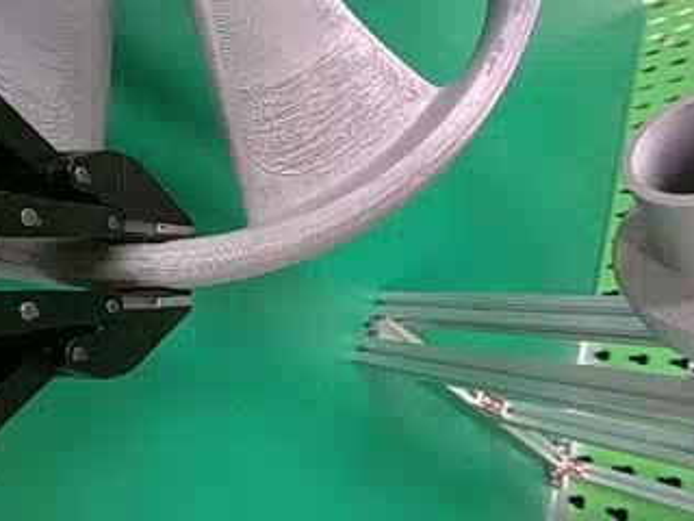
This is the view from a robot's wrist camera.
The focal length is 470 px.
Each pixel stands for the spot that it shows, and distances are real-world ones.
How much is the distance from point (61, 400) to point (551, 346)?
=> About 543 mm
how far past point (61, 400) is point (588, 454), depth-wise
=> About 348 mm
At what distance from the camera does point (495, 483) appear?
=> About 496 mm
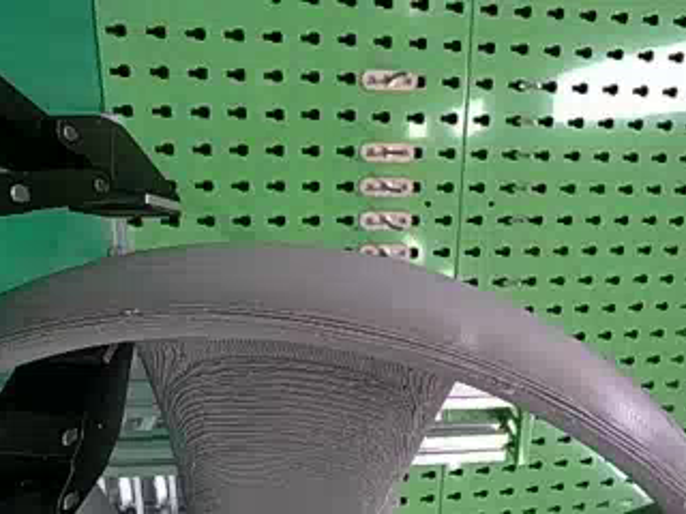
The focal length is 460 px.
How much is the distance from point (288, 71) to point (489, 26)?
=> About 293 mm
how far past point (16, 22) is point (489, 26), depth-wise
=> About 89 mm
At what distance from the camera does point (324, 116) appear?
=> About 652 mm
